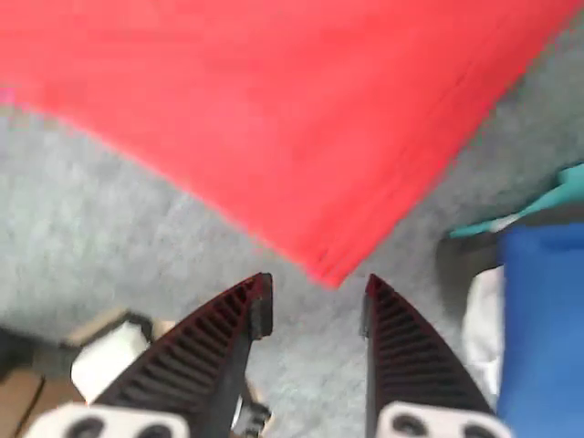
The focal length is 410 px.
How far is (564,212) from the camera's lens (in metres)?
0.16

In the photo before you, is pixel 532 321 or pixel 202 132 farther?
pixel 202 132

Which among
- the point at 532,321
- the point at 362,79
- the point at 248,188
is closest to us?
the point at 532,321

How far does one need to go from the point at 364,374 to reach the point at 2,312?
0.761ft

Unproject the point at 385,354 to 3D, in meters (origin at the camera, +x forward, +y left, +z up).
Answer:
(0.095, -0.019, -0.031)

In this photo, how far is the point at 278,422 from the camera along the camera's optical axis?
292mm

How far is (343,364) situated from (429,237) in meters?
0.10

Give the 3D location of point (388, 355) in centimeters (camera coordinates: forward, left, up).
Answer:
(9.5, -2.0, -3.1)

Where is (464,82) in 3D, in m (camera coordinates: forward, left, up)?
(0.159, -0.063, 0.053)

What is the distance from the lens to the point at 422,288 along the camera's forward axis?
0.711ft

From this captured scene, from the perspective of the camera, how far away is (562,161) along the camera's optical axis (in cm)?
17.2

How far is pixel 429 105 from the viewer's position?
0.17 metres

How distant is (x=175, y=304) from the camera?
241mm

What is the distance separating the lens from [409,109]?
0.545 feet

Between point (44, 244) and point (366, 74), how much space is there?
0.19 m

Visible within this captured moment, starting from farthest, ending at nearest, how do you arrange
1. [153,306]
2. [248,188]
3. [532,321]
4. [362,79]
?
[153,306] → [248,188] → [362,79] → [532,321]

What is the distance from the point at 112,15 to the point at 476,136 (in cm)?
15.3

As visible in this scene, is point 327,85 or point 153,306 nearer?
point 327,85

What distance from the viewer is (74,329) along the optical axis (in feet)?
0.86

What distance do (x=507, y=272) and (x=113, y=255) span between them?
19.3cm

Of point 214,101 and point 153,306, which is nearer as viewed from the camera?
point 214,101

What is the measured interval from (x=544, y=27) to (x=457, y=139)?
0.158ft

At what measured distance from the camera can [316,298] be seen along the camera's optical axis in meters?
0.23
